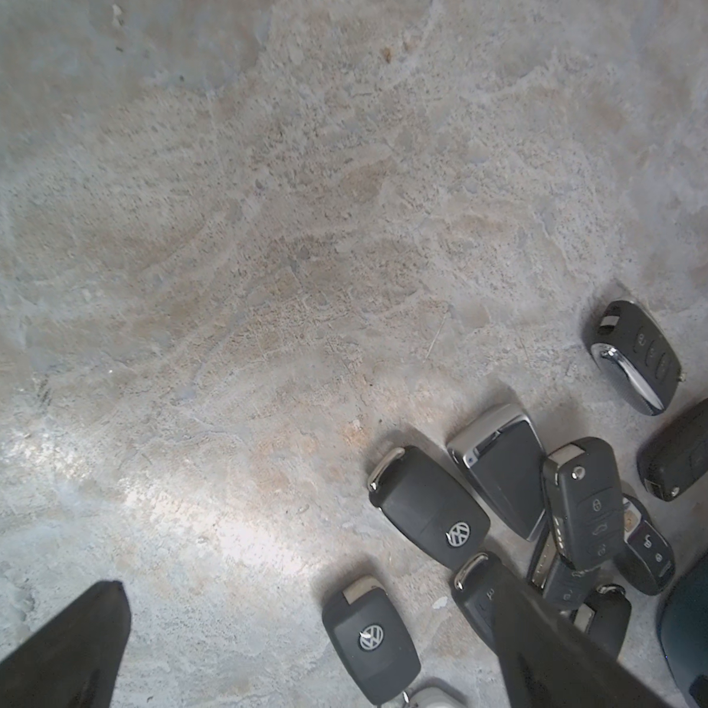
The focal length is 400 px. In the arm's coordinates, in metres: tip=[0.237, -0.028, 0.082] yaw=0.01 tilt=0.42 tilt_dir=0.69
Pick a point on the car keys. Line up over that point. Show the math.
Car keys: at (428, 505)
Spot straight below the gripper: (252, 464)
Offset right in the image ~ 0.075 m
Offset up in the image ~ -0.023 m
Image right, in the arm's axes = (cos(yaw), sin(yaw)) = (cos(0.01), sin(0.01)) = (1.000, 0.010)
Image up, in the arm's axes = (-sin(yaw), cos(yaw)) = (-0.010, 1.000)
Move = offset right * image right + offset up * image up = 0.075 * (1.000, 0.010) + (-0.023) * (-0.010, 1.000) = (0.075, -0.022) m
New position = tip + move = (0.237, -0.028) + (0.075, -0.022) = (0.312, -0.050) m
Distance to move = sqrt(0.075**2 + (-0.022)**2) = 0.078 m
Lined up already (within 0.02 m)? 0.078 >= 0.02, so no
